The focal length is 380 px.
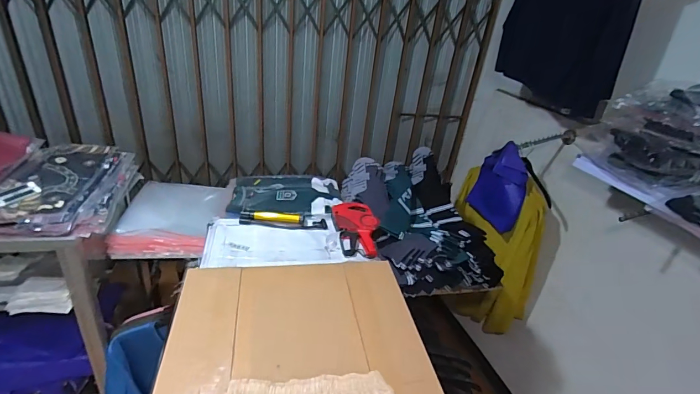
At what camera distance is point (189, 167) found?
2.14 metres

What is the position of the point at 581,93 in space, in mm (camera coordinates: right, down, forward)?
(778, -346, 1266)

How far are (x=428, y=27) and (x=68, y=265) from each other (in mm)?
1849

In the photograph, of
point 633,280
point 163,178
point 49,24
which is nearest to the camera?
point 633,280

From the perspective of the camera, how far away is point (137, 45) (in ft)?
6.02

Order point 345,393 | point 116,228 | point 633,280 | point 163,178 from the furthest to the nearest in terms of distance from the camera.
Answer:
point 163,178
point 633,280
point 116,228
point 345,393

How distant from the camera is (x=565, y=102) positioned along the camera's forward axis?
52.71 inches

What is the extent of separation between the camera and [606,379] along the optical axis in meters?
1.41

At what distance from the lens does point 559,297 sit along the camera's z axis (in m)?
1.57

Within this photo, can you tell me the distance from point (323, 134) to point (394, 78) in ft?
1.66

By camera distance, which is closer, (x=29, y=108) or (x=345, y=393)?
(x=345, y=393)

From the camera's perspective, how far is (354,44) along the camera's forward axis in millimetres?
1987

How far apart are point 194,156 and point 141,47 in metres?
0.59

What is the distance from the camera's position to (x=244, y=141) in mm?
2117

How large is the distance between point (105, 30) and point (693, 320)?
259.2 centimetres

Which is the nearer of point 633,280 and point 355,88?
point 633,280

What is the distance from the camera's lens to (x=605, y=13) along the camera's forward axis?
1126 millimetres

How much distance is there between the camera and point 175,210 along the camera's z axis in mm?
1272

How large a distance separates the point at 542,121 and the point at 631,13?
574 mm

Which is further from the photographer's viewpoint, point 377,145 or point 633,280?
point 377,145

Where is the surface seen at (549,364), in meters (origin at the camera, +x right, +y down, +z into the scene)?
(0.845, 0.709, 1.595)

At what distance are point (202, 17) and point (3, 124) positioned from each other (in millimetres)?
1155

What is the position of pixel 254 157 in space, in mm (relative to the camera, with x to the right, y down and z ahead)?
(-547, -224, 2166)
